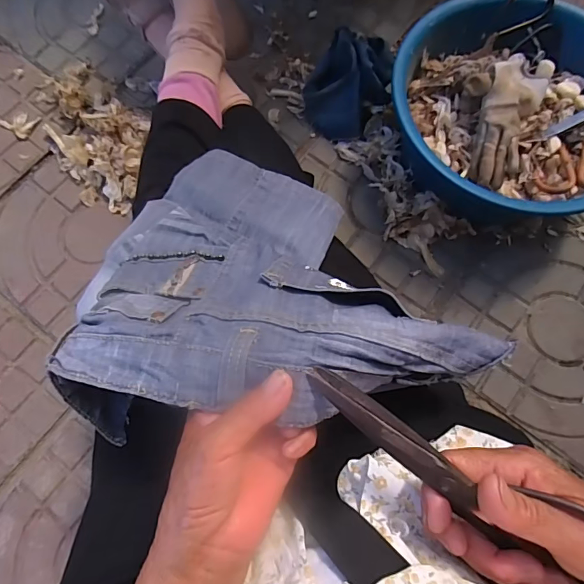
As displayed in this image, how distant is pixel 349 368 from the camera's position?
247 millimetres

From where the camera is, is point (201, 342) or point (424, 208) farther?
point (424, 208)

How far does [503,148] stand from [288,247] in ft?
1.05

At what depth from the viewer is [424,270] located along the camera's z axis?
622mm

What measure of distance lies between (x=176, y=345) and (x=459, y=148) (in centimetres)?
48.5

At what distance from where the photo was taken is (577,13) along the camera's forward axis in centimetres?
58.0

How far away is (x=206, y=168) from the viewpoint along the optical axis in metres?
0.47

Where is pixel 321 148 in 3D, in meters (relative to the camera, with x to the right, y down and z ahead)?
(0.047, -0.232, 0.677)

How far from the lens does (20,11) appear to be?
0.74m

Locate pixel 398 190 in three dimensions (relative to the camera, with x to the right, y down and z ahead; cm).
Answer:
(15.7, -15.1, 62.3)

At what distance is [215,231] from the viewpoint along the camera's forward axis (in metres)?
0.38

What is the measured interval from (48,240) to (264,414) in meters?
0.56

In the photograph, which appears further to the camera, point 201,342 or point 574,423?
point 574,423

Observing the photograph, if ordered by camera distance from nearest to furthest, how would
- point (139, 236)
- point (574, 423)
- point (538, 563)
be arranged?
point (538, 563) → point (139, 236) → point (574, 423)

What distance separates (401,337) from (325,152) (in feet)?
1.59

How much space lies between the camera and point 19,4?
0.74m

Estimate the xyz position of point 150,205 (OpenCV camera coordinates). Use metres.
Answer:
(-0.142, -0.086, 0.420)

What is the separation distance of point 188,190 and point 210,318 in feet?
0.73

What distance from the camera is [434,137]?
23.12 inches

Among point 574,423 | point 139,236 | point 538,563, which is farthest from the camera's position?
point 574,423

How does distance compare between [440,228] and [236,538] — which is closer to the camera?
[236,538]

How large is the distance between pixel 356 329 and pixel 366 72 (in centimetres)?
48.9

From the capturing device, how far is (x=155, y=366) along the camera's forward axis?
10.15 inches
